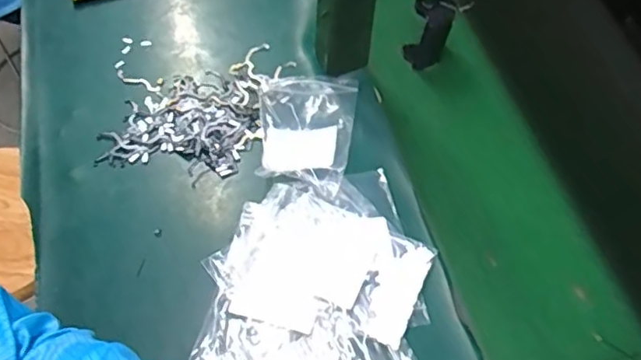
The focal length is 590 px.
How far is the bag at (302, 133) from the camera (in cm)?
56.5
